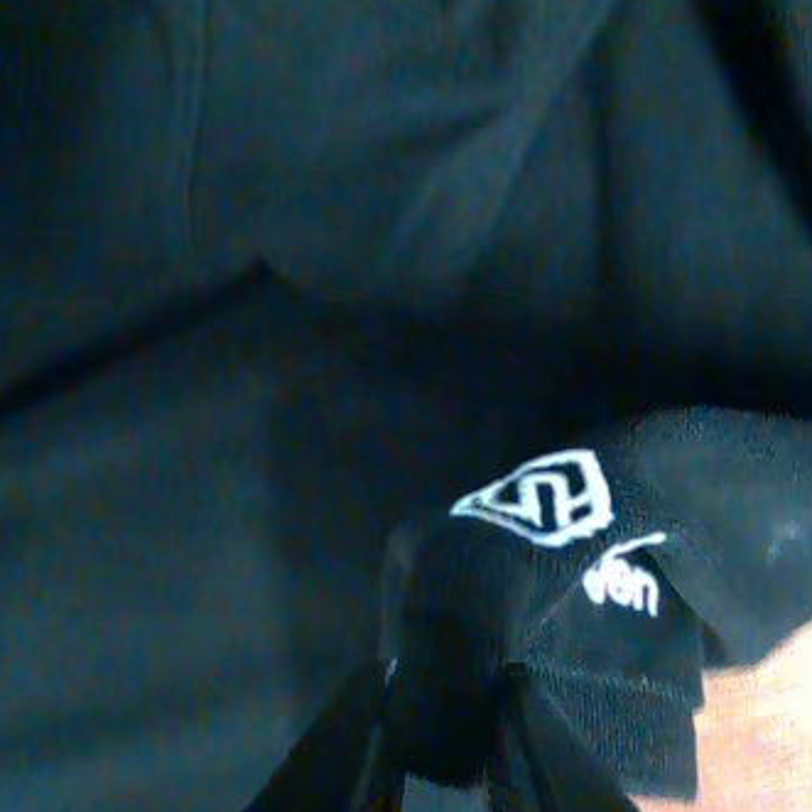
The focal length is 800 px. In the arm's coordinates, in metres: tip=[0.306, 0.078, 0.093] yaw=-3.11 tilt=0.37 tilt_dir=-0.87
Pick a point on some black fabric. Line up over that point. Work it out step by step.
Black fabric: pixel (33, 339)
Spot straight below the gripper: (541, 500)
Offset right in the image ≈ -0.134 m
Offset up in the image ≈ 0.036 m
Image right, in the arm's axes = (cos(yaw), sin(yaw)) = (cos(-3.11), sin(-3.11)) = (-1.000, -0.032)
Image up, in the arm's axes = (-sin(yaw), cos(yaw)) = (0.032, -1.000)
Move = offset right × image right + offset up × image up = -0.134 × (-1.000, -0.032) + 0.036 × (0.032, -1.000) = (0.135, -0.032) m
New position = tip + move = (0.306, 0.078) + (0.135, -0.032) = (0.441, 0.046) m
Distance to move = √(0.135² + (-0.032)²) = 0.139 m
Already lined up (within 0.02 m)? 0.139 ≥ 0.02, so no
